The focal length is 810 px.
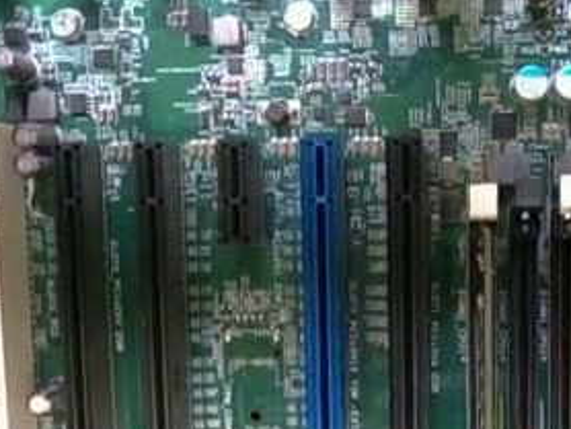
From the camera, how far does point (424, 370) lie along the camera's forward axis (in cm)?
19.5

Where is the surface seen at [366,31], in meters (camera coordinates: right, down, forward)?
(0.020, -0.044, 0.201)

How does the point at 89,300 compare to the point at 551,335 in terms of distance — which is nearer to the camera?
the point at 551,335

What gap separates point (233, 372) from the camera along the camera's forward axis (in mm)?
208

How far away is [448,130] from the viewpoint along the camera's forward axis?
0.645 ft

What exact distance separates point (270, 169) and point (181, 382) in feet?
0.191

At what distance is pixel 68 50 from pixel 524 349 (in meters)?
0.136

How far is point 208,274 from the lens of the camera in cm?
20.9

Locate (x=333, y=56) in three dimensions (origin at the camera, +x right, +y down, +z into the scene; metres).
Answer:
(0.012, -0.038, 0.203)

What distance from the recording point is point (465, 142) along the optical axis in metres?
0.196

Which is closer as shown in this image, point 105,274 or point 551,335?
point 551,335

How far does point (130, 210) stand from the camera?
8.36 inches

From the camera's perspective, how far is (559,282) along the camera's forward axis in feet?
0.616

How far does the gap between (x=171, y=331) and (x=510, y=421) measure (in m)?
0.088

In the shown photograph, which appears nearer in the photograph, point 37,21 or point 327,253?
point 327,253

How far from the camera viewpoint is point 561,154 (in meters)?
0.186

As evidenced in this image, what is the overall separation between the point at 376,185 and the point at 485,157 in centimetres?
2.8
